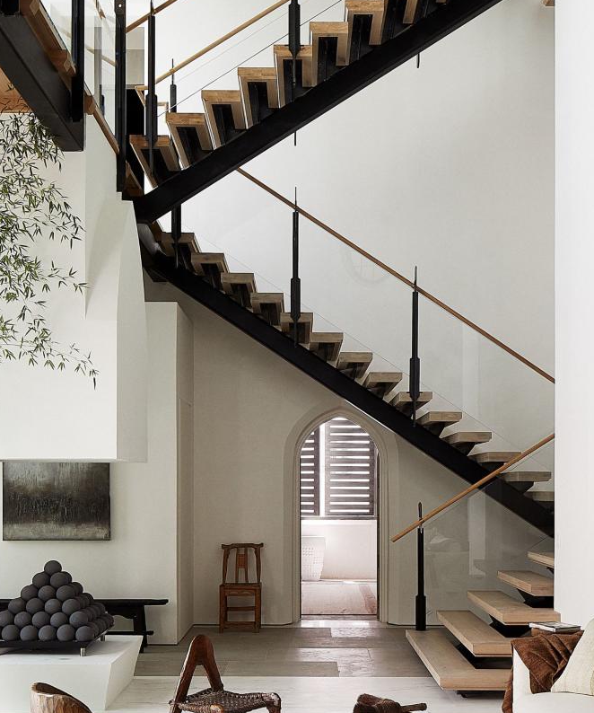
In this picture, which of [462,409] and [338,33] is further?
[462,409]

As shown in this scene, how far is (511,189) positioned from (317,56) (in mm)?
3459

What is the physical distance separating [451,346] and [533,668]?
4.19m

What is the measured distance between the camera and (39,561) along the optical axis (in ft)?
28.5

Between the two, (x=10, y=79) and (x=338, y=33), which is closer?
(x=10, y=79)

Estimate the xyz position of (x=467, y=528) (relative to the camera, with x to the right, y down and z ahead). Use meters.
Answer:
(1.26, 1.27, 7.63)

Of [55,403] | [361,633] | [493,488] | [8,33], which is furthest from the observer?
[361,633]

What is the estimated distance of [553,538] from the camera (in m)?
7.26

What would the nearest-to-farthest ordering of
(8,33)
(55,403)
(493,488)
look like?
(8,33) → (55,403) → (493,488)

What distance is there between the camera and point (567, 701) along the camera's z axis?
452 centimetres

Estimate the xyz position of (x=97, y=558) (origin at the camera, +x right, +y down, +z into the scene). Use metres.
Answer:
(-1.64, 1.66, 8.58)

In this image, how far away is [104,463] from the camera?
8710mm

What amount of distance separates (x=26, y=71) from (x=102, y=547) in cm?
479

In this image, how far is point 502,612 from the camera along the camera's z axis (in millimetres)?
6730

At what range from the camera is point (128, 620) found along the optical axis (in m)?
8.60

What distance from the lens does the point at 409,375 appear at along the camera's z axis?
28.5ft

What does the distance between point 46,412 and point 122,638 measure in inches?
76.8

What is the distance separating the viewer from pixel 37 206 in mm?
5904

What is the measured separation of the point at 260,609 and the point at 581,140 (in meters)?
5.16

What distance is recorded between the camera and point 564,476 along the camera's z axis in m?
6.24

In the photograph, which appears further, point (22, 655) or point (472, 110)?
point (472, 110)

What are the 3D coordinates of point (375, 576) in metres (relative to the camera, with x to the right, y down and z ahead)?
(0.96, 2.66, 12.63)

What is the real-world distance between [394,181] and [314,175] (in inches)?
30.9
